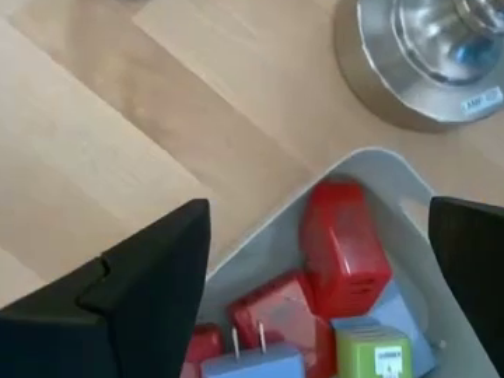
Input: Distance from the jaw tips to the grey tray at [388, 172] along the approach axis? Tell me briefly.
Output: Estimated 11cm.
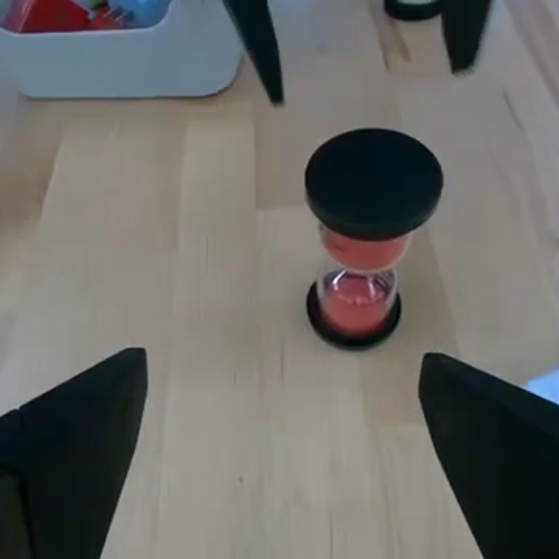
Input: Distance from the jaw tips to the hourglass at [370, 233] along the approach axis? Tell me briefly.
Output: Estimated 6cm.
